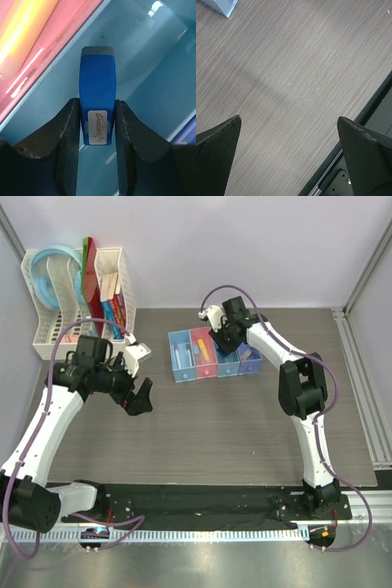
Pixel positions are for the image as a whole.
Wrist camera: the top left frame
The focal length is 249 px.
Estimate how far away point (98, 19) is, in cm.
17.6
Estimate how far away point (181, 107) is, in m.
0.142
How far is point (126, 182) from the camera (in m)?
0.088
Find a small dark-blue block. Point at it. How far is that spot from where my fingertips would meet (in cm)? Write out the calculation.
Where the fingertips would meet: pixel (98, 104), depth ≈ 14.9 cm
Small dark-blue block: pixel (98, 87), depth ≈ 12.5 cm
Forward = object depth - fingertip depth = 12.5 - 14.9 = -2.4 cm
Right of the fingertips ≈ 0.0 cm
Down from the fingertips ≈ -1.1 cm
Distance = √(forward² + right² + down²) = √((-2.4)² + 0.0² + (-1.1)²) = 2.6 cm
